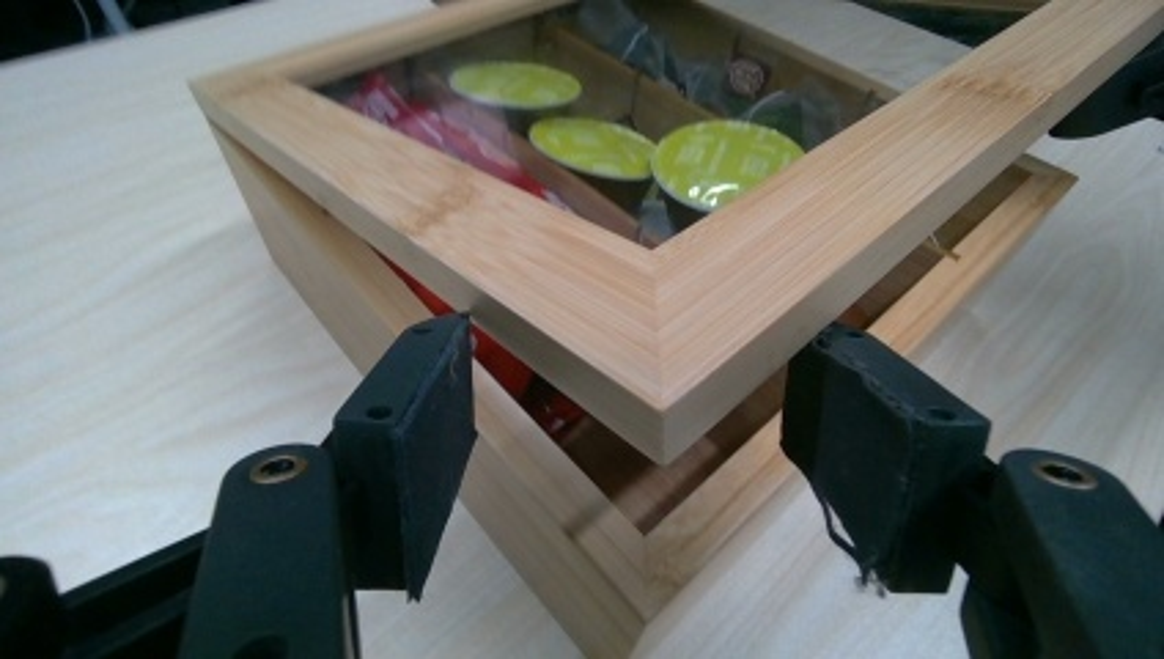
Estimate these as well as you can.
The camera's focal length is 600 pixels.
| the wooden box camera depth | 10 cm |
